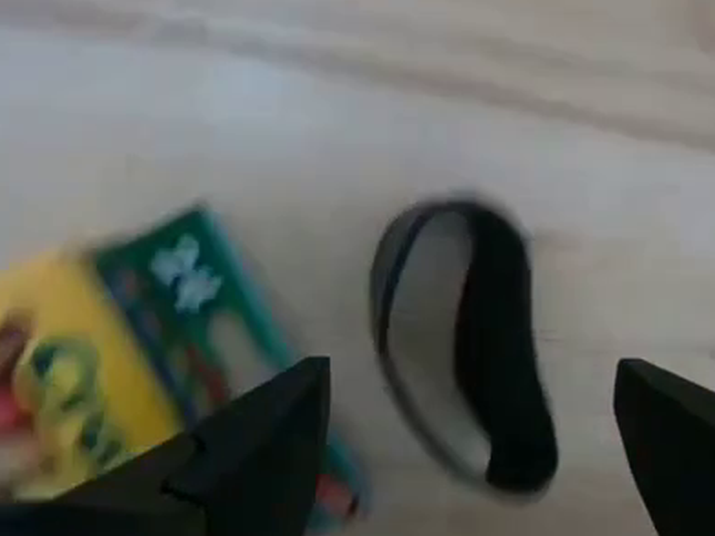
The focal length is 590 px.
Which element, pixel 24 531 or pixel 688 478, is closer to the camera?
pixel 24 531

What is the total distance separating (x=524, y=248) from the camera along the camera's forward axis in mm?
121

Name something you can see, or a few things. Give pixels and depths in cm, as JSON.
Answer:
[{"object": "black oval clip", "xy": [464, 341], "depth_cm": 12.2}]

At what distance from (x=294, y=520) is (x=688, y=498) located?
5.6 cm

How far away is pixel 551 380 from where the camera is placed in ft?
0.418

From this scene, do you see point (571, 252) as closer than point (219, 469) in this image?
No

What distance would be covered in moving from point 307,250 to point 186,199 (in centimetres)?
2.5

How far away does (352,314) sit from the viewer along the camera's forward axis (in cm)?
12.3

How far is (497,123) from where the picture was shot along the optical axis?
12.1 centimetres

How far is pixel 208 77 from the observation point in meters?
0.117

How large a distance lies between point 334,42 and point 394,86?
0.047ft

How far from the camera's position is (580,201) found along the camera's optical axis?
12.4cm

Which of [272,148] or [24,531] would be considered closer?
[24,531]

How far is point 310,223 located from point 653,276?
77 mm

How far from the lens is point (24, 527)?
0.038m

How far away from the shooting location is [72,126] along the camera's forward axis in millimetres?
117

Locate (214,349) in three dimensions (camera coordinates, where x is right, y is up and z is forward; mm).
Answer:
(-25, -14, 108)

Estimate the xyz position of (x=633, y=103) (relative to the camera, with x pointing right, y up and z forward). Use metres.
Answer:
(0.060, 0.036, 0.123)
